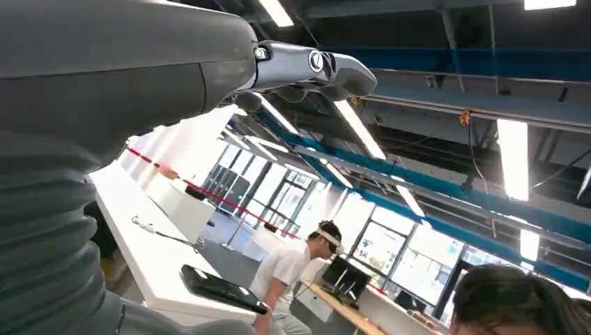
From the camera, how far is pixel [114, 259], in centimeters? 70.3 cm
